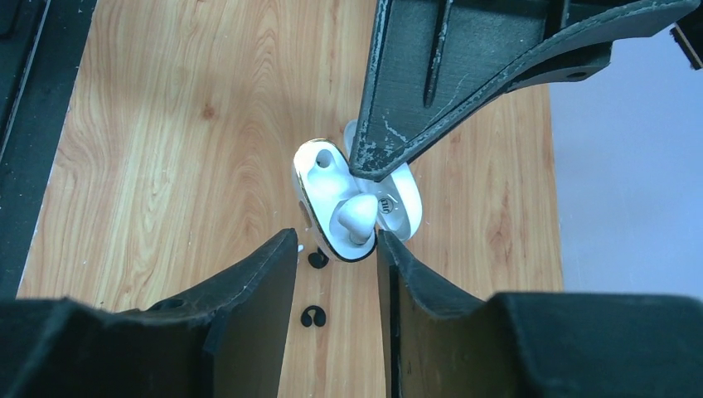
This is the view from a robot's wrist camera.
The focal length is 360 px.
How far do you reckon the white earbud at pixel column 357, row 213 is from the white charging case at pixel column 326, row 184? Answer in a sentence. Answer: I get 2.0 centimeters.
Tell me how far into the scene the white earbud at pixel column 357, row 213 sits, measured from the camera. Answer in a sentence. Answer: Its depth is about 13.3 centimeters.
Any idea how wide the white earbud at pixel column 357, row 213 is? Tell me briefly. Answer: Around 1.4 centimeters across.
